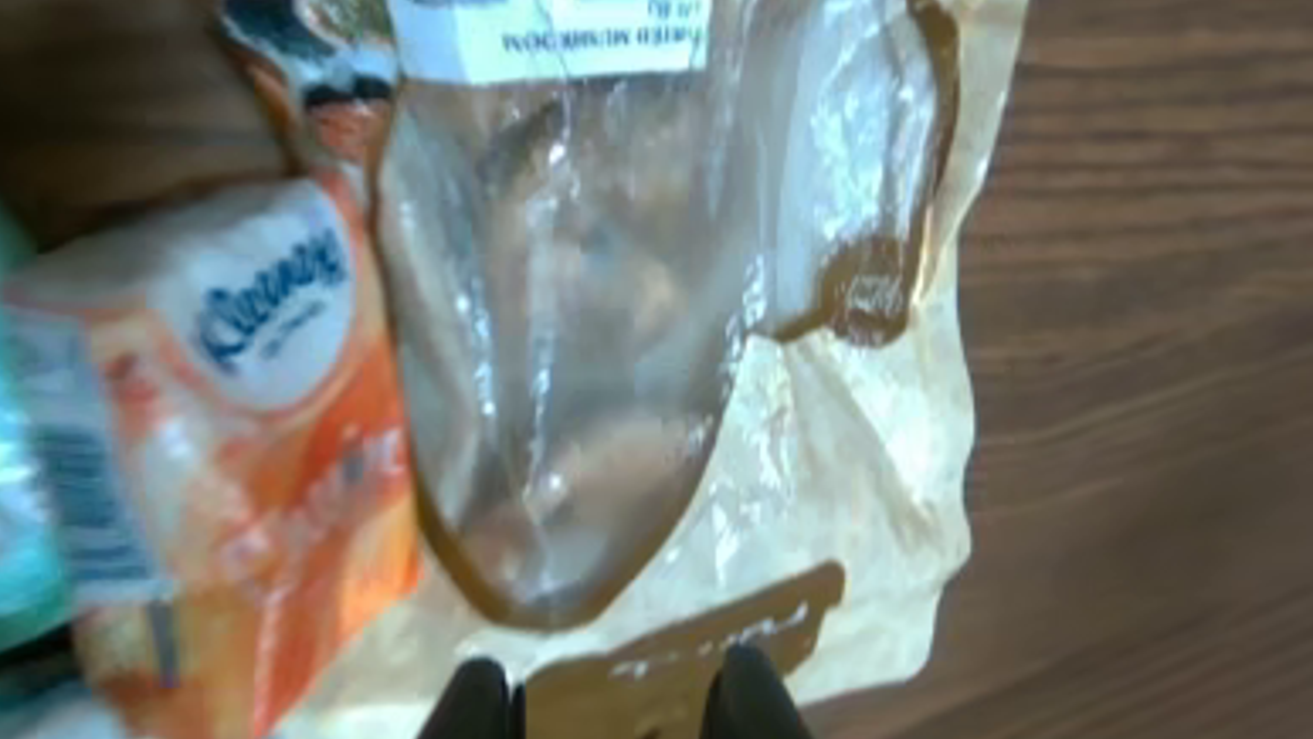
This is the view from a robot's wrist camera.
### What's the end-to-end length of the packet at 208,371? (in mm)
76 millimeters

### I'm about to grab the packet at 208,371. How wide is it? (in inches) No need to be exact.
2 inches

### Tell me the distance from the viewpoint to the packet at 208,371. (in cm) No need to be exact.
15 centimeters

